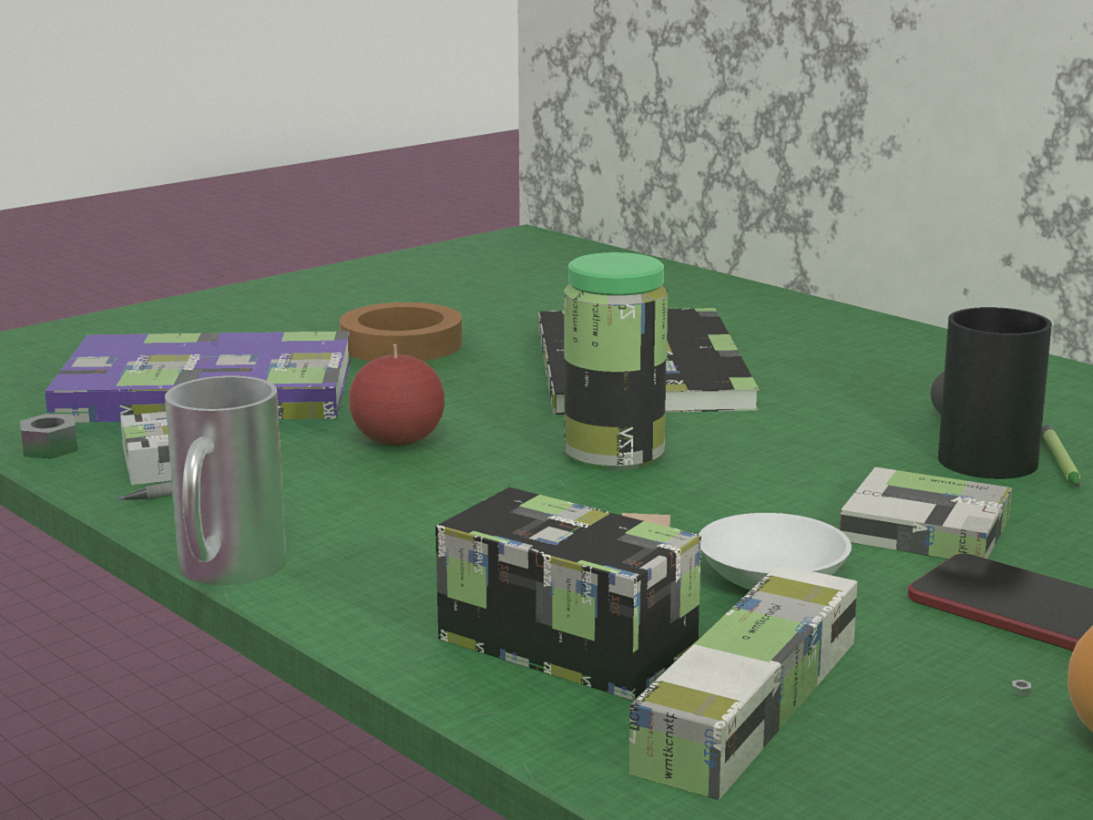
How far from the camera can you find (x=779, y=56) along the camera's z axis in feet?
5.415

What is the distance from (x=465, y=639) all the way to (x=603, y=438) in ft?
0.944

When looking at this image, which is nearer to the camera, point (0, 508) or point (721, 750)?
point (721, 750)

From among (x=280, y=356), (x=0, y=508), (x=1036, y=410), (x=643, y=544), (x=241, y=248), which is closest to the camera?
(x=643, y=544)

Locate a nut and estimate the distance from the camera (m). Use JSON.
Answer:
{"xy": [1021, 688], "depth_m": 0.917}

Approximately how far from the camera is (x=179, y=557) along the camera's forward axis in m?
1.068

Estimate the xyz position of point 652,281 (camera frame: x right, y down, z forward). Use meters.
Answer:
(0.074, -0.089, 1.200)

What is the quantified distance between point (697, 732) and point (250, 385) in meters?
0.402

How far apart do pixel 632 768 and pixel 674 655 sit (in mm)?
115

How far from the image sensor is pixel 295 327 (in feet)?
5.200

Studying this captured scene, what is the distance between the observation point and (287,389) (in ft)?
4.386

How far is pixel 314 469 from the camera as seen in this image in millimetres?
1241

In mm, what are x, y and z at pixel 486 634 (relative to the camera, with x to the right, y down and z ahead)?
(-33, 125, 962)

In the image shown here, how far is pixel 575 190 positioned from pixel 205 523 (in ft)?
3.111

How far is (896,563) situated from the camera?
108.3cm

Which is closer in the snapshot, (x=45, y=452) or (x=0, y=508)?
(x=45, y=452)

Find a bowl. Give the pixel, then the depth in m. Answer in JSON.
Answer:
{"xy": [771, 546], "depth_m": 1.089}

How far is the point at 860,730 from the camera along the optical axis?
886 mm

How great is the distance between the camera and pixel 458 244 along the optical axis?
1888 mm
